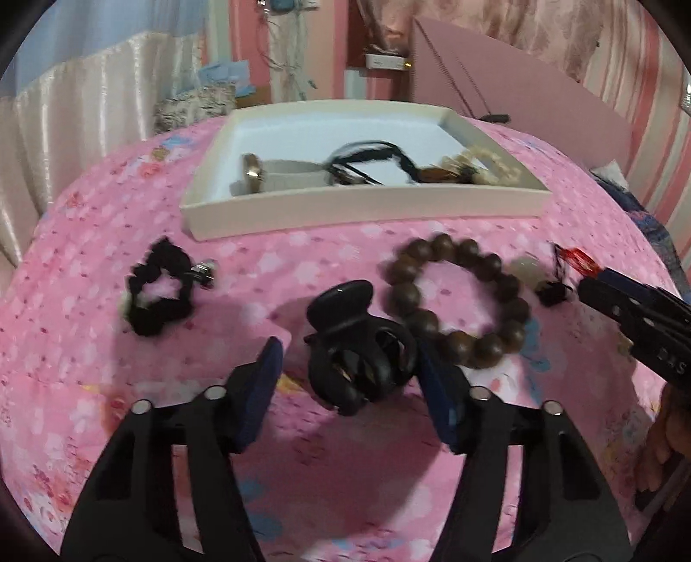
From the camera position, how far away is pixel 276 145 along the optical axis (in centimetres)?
28.2

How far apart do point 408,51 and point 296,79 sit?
450mm

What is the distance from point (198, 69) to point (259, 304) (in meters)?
1.08

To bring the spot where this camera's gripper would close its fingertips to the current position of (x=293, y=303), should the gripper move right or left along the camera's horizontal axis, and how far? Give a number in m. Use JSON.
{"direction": "left", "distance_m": 0.029}

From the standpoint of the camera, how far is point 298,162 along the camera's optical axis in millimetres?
206

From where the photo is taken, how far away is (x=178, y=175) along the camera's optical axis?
0.24 m

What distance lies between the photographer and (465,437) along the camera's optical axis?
0.199 feet

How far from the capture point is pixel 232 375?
8.3 cm

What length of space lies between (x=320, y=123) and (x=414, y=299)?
304 mm

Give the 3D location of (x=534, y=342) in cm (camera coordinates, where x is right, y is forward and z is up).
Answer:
(11.8, 13.2, -4.2)

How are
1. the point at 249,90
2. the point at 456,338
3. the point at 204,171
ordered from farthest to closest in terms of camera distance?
the point at 249,90 → the point at 204,171 → the point at 456,338

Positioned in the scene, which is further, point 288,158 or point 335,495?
point 288,158

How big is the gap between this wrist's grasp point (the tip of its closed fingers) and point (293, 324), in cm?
3.0

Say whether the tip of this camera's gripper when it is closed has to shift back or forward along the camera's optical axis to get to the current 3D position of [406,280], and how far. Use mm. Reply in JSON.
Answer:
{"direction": "forward", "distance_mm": 20}

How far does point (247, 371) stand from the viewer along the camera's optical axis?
8.5cm

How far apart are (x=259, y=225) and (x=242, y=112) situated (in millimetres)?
241

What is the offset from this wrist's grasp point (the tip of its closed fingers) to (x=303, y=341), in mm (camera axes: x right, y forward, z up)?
(-21, 2, 1)

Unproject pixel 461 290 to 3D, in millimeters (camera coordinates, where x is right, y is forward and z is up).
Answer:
(74, 158, -9)

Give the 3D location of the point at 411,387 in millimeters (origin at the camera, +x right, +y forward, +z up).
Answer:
(32, 117, -54)

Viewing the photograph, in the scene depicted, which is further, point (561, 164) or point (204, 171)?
point (561, 164)

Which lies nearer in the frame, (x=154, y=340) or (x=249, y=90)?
(x=154, y=340)

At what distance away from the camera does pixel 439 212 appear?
198mm

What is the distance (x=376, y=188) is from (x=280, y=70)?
38.95 inches

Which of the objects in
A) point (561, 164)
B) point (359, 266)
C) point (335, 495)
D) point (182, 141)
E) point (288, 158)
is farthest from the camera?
point (561, 164)

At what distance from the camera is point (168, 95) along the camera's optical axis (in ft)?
1.70

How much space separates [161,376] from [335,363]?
0.324 ft

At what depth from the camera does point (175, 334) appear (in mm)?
129
